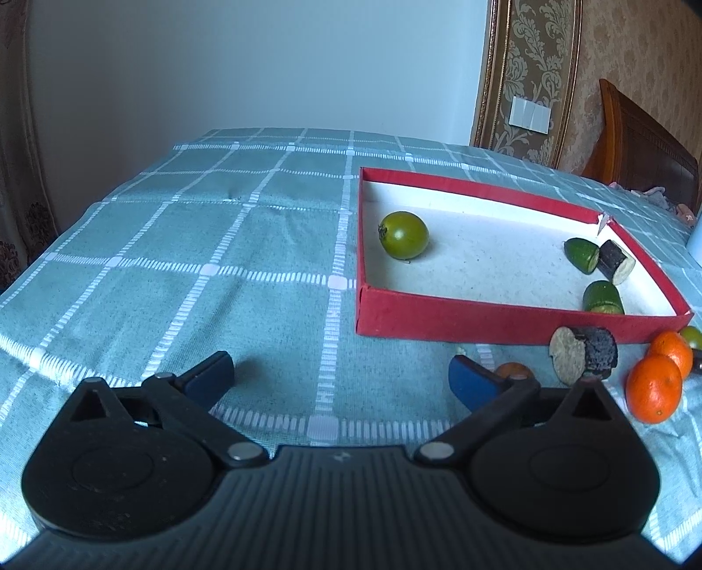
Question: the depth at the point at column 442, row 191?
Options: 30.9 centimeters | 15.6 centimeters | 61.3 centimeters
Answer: 30.9 centimeters

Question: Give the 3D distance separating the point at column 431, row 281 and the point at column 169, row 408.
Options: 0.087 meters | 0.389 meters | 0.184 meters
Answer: 0.184 meters

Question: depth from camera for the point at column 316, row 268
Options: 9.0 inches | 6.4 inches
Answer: 9.0 inches

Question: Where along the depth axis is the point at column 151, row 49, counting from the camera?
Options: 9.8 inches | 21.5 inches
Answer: 21.5 inches

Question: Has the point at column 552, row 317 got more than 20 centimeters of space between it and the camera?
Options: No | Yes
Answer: No

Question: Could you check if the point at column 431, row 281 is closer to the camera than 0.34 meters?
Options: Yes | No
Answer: Yes

